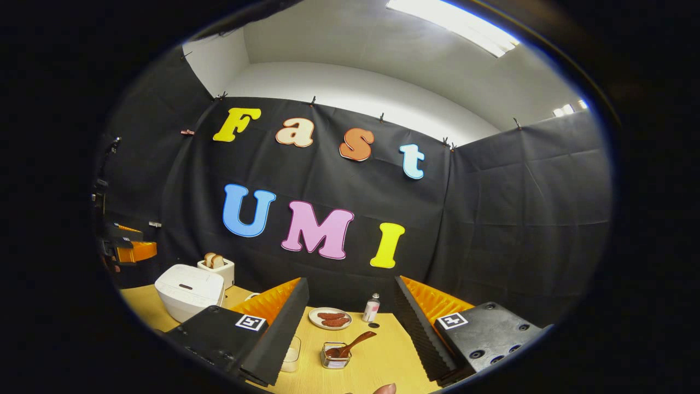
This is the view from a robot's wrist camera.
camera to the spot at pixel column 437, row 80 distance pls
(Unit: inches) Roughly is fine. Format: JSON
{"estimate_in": 63}

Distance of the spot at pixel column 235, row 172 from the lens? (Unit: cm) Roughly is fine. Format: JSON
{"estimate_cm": 86}

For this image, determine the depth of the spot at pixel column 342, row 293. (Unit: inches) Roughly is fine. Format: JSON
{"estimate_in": 34}

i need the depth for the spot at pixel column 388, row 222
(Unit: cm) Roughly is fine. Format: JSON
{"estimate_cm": 100}

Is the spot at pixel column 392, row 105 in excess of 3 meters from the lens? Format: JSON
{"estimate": false}

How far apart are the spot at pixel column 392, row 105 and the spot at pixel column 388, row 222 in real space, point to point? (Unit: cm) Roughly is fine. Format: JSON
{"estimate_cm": 131}

